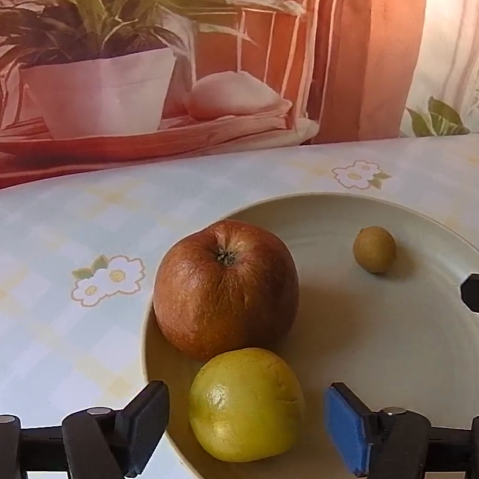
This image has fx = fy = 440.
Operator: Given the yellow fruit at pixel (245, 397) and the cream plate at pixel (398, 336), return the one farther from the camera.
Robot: The cream plate
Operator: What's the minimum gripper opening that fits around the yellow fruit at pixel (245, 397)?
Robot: About 4.3 cm
